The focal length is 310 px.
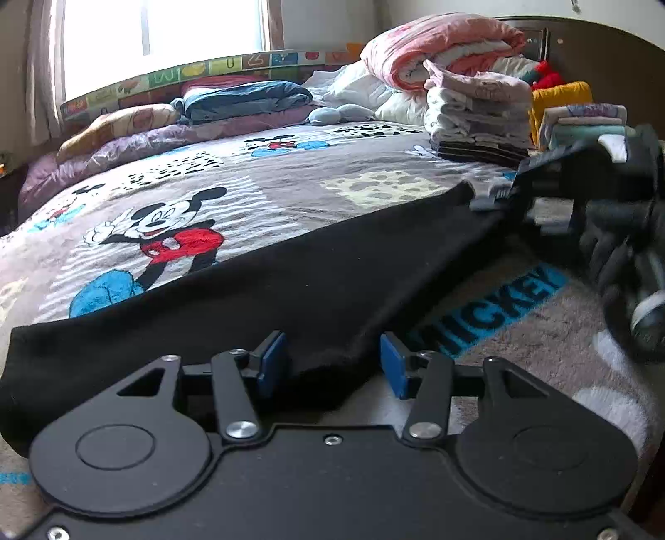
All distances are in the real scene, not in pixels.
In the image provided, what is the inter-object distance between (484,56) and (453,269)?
1021mm

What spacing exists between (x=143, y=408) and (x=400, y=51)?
43.67 inches

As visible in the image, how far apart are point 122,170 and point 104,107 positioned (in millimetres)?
696

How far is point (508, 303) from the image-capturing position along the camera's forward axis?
187 millimetres

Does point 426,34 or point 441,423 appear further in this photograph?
point 426,34

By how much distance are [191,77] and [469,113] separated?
1.395 meters

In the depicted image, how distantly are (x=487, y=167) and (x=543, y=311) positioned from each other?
15.01 inches

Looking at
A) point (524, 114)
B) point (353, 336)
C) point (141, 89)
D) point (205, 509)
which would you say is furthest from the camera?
point (141, 89)

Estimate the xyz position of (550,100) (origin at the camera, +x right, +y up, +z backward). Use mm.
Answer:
(485, 375, -491)

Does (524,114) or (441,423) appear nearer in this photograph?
(441,423)

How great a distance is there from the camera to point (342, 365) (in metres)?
0.142

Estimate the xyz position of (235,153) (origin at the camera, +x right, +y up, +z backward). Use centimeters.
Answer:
(-23.8, 28.1, -70.0)

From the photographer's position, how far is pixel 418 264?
20.2 centimetres

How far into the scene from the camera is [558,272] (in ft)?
0.695

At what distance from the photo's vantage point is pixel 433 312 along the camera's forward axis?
18.2cm

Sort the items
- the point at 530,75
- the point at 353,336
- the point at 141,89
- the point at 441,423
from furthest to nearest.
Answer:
the point at 141,89, the point at 530,75, the point at 353,336, the point at 441,423

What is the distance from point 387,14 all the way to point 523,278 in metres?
2.061

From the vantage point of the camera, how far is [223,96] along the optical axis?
1040mm

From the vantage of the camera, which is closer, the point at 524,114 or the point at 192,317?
the point at 192,317

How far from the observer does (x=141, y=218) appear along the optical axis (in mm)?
374

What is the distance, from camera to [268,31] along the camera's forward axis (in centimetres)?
132.8

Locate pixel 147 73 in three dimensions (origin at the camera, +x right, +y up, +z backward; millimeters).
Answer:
(-916, 962, -1105)

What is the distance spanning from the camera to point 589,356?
0.139 m
